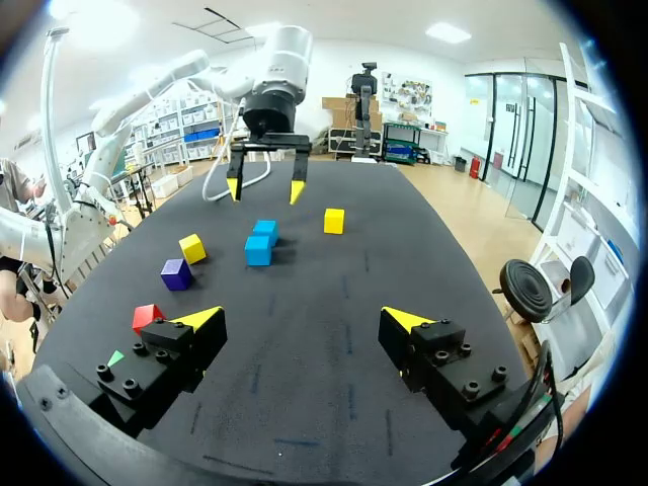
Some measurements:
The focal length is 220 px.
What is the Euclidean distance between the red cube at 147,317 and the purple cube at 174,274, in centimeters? 7.1 cm
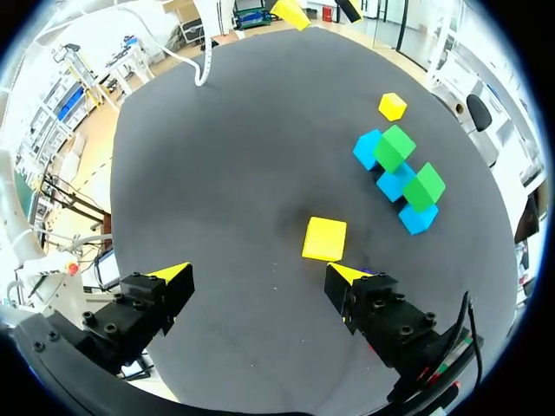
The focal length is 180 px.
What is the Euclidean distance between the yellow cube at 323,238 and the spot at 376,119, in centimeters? 20.1 cm
